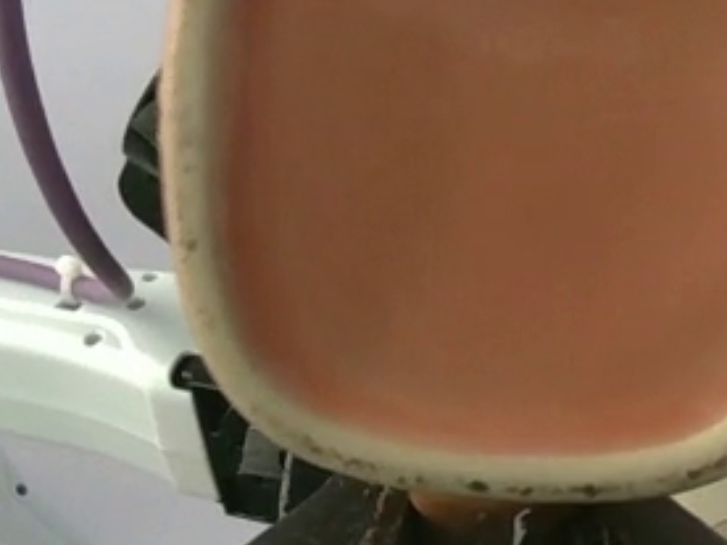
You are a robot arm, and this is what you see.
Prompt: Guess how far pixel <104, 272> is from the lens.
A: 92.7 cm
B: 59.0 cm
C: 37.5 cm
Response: C

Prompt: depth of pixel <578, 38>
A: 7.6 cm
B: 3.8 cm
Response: A

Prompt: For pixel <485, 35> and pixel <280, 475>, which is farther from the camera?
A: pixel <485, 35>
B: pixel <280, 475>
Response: B

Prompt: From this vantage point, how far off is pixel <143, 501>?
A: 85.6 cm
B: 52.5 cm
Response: A

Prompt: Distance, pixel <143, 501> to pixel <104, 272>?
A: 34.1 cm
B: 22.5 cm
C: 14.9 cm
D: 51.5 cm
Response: D

